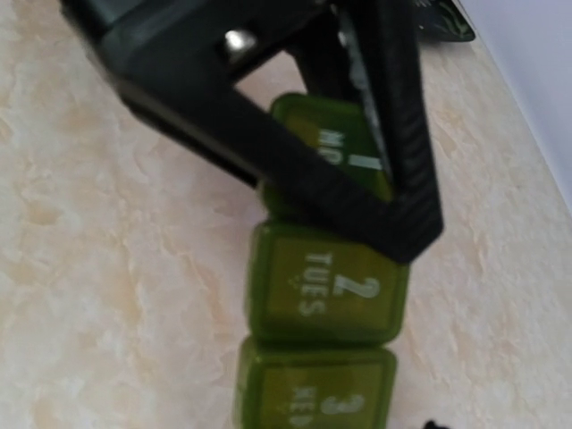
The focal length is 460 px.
how far away is pixel (276, 94) from the camera in this shot
Give it in metres.
Answer:
0.37 meters
Is the camera closer to pixel (108, 365) than to pixel (90, 69)? Yes or no?
Answer:
Yes
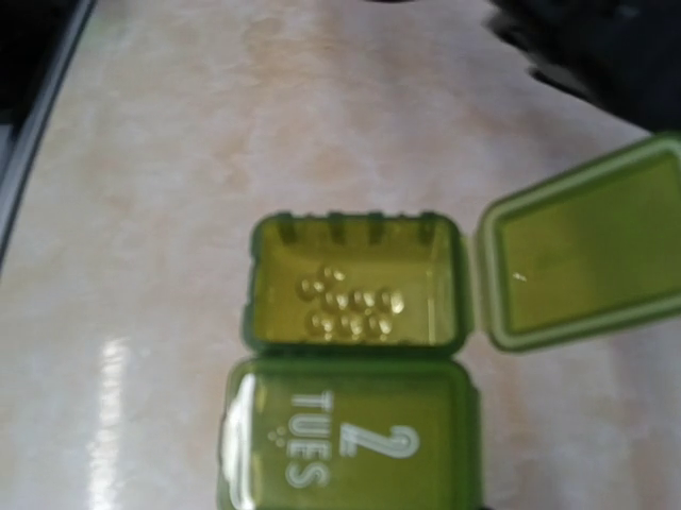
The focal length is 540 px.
how far away is pixel (429, 351) from the camera in this shot
Give it in metres.
Answer:
0.09 meters
Is the camera closer to pixel (437, 427) than to pixel (175, 67)? Yes or no?
Answer:
Yes
